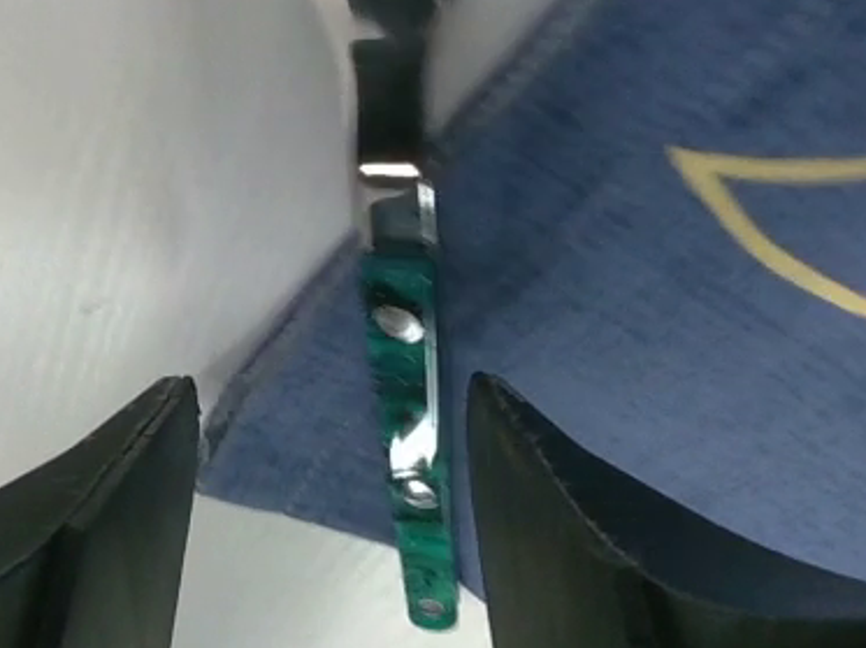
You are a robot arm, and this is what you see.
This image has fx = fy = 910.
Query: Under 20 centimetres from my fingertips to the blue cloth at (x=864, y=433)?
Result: yes
